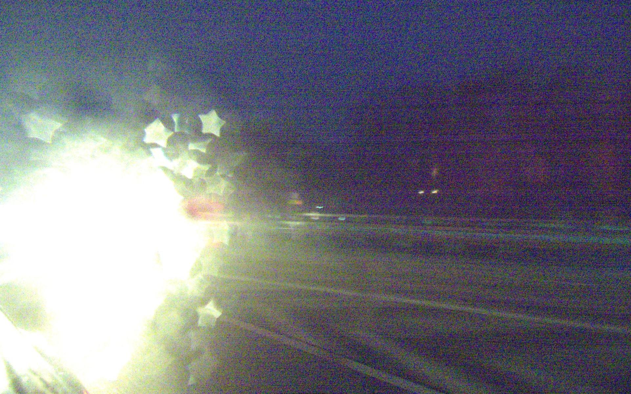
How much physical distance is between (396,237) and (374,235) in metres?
0.94

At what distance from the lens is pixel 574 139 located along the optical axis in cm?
3932

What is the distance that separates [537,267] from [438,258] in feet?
9.17

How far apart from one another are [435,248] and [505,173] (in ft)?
95.6

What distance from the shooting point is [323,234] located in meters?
15.5

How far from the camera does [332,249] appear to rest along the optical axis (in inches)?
540

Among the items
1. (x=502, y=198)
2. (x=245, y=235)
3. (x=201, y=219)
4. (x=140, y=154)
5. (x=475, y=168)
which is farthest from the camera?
(x=140, y=154)

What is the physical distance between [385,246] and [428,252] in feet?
6.38

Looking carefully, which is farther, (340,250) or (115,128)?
(115,128)

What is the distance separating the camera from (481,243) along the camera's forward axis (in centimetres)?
1245

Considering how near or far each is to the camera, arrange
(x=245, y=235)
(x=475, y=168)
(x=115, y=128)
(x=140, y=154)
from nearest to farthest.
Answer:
(x=245, y=235)
(x=475, y=168)
(x=115, y=128)
(x=140, y=154)

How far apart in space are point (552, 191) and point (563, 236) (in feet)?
77.9

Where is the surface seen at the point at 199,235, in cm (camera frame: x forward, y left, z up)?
(1936, 658, -227)

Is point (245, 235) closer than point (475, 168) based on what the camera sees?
Yes

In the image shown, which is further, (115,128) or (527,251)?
(115,128)

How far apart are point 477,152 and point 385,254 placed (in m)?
33.6

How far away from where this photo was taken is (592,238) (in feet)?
36.7

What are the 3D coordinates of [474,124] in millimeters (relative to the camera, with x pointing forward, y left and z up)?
(40019, -19965, 8441)

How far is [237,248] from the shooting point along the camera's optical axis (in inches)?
527

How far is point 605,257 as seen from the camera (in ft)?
36.6

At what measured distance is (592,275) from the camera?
8.48 m

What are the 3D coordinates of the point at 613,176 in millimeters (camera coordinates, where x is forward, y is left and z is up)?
(41976, -38743, 2362)

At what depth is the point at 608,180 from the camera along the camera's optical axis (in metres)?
41.6
